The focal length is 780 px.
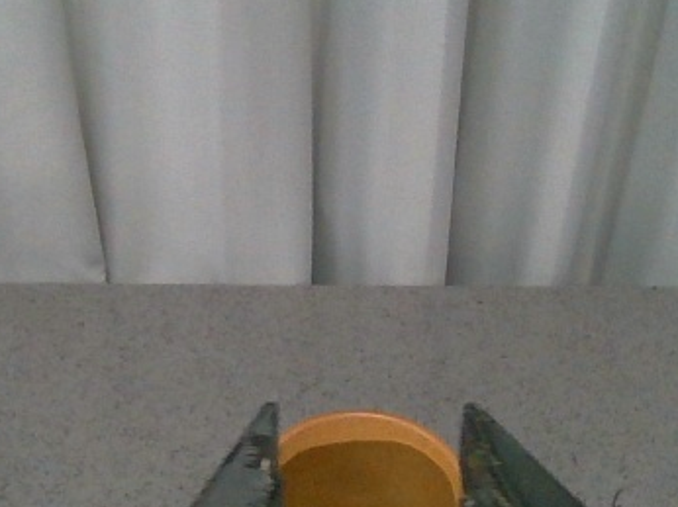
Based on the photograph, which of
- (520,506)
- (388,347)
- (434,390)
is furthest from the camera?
(388,347)

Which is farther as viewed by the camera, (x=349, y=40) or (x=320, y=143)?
(x=320, y=143)

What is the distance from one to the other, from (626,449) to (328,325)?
218mm

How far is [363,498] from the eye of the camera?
0.334 m

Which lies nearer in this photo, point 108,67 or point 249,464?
point 249,464

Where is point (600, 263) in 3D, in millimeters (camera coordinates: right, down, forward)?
(235, 9, 720)

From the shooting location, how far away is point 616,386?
21.35 inches

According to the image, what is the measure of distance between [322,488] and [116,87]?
1.192 ft

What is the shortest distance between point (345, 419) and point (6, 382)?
30.1 centimetres

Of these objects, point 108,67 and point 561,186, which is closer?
point 108,67

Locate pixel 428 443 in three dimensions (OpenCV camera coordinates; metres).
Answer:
(0.035, 0.074, 0.308)

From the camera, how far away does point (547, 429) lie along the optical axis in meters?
0.503

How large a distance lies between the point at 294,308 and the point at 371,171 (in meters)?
0.123

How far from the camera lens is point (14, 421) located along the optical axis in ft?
1.587

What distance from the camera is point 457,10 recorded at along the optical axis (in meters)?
0.534

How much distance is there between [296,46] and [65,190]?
0.205 meters

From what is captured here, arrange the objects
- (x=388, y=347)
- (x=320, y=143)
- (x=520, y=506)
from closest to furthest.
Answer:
(x=520, y=506)
(x=388, y=347)
(x=320, y=143)

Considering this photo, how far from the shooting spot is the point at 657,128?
650 millimetres

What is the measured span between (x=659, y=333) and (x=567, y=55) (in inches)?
8.59

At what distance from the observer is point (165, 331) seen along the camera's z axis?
1.876 ft

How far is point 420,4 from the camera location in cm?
53.4

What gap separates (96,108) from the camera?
0.576 metres

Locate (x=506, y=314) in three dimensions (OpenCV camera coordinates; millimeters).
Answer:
(128, 47, 611)
